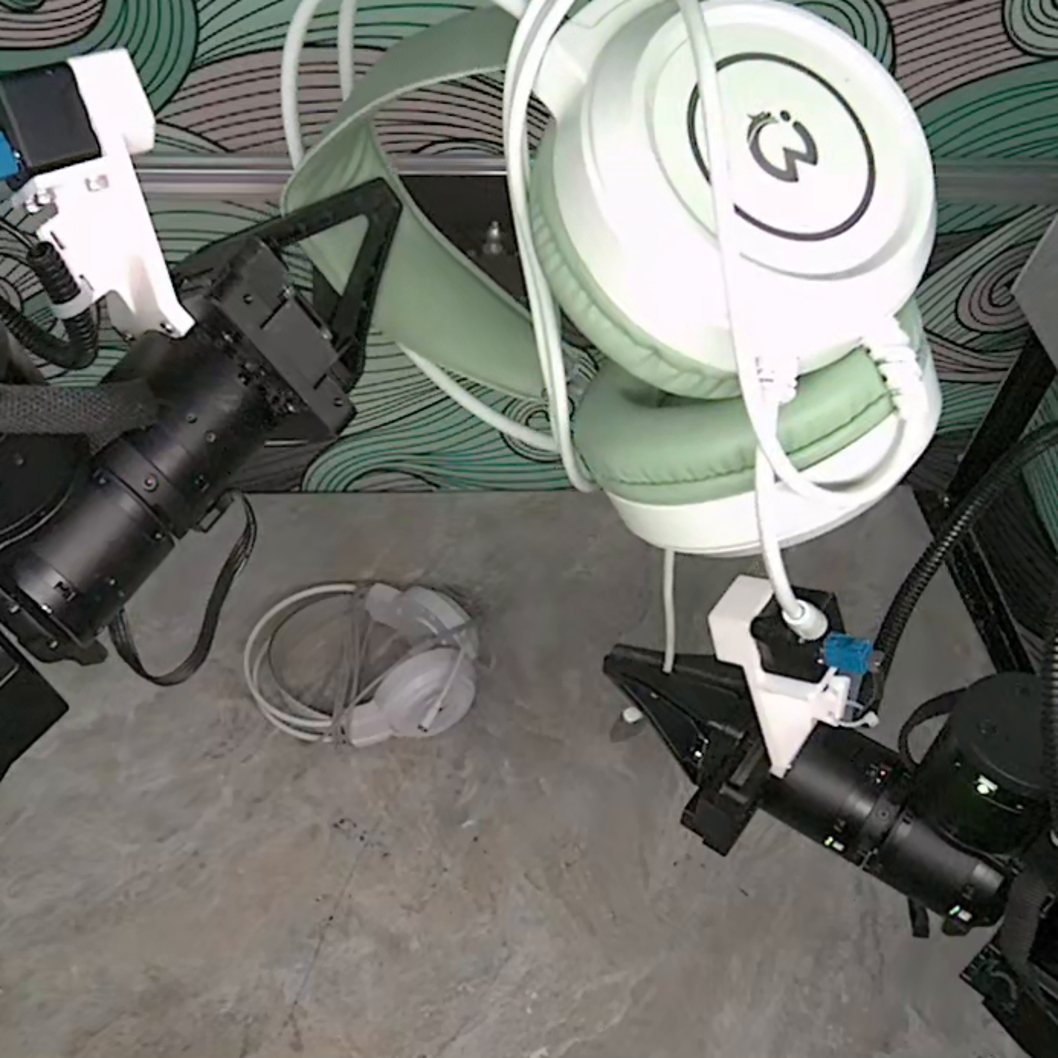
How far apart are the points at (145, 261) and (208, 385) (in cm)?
4.4
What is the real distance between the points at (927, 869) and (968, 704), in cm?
8.9
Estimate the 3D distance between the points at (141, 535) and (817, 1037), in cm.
75.6
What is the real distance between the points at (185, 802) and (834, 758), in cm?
62.8
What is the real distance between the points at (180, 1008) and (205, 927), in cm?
6.9
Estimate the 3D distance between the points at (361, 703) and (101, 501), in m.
0.644
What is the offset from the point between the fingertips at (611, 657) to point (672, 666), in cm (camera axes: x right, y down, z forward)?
2.5, 0.3, -2.9
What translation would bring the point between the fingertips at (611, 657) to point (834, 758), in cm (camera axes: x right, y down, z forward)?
9.0, 4.3, -7.3
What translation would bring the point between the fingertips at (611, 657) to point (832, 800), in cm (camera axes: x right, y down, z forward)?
8.7, 6.2, -7.7
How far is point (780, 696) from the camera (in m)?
0.483
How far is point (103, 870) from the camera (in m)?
0.955
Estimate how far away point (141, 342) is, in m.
0.386
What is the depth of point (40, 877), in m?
0.953
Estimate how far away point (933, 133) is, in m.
0.971
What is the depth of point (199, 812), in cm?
99.5
